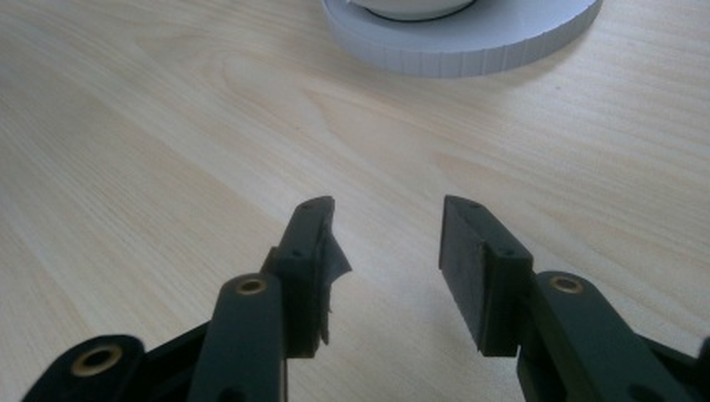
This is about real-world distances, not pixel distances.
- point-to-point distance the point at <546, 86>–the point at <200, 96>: 18.9 centimeters
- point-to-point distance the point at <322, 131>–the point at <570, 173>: 11.2 centimeters
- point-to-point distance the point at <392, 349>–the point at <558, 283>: 6.9 centimeters
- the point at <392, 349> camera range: 12.3 centimeters
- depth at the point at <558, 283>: 7.0 centimeters
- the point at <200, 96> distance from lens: 21.7 centimeters
